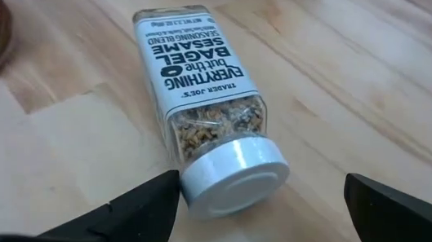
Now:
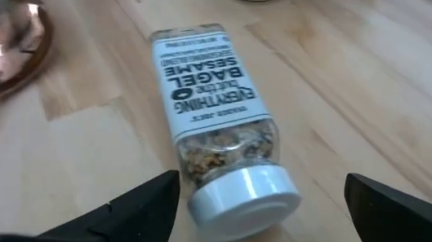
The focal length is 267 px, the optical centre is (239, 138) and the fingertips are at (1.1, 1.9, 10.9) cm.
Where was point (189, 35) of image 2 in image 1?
[174, 15]
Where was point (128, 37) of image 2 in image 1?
[97, 23]
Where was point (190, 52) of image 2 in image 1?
[176, 31]
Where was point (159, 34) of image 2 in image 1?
[142, 14]
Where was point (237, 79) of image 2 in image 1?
[224, 58]
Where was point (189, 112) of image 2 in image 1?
[179, 89]
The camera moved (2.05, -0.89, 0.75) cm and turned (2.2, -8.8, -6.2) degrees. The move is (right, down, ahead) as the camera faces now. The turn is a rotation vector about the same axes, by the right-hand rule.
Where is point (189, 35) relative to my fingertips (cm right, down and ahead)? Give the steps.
In image 1: (174, 15)
Lens distortion: small
Without the rotation = (174, 15) rotated by (-2.2, 8.8, 6.2) degrees = (229, 26)
Disparity in x = 229 - 189 = 40 px
Pixels from centre = 229 - 239 = -10 px
Depth = (focal length × move right - pixels from centre × move ahead) / disparity = (267 × 2.05 - (-10) × 0.75) / 40 = (547.35 - (-7.5)) / 40 = 554.85 / 40 = 13.9 cm
Right of the camera = (x - centre x) × depth / focal length = (189 - 239) × 13.9 / 267 = -2.6 cm
Down from the camera = (y - centre y) × depth / focal length = (35 - 138) × 13.9 / 267 = -5.4 cm
From the fingertips = (right, down, depth) - fingertips = (-2.6, -5.4, 13.9) - (1.1, 1.9, 10.9) = (-3.7, -7.3, 3.0) cm
Would the fingertips close on that exact spot? no
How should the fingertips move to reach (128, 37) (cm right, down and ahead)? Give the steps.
In image 1: (97, 23)
Lens distortion: small
Without the rotation = (97, 23) rotated by (-2.2, 8.8, 6.2) degrees = (159, 30)
Disparity in x = 159 - 128 = 31 px
Pixels from centre = 159 - 239 = -80 px
Depth = (focal length × move right - pixels from centre × move ahead) / disparity = (267 × 2.05 - (-80) × 0.75) / 31 = (547.35 - (-60)) / 31 = 607.35 / 31 = 19.6 cm
Right of the camera = (x - centre x) × depth / focal length = (128 - 239) × 19.6 / 267 = -8.1 cm
Down from the camera = (y - centre y) × depth / focal length = (37 - 138) × 19.6 / 267 = -7.4 cm
From the fingertips = (right, down, depth) - fingertips = (-8.1, -7.4, 19.6) - (1.1, 1.9, 10.9) = (-9.2, -9.3, 8.7) cm
Would the fingertips close on that exact spot? no
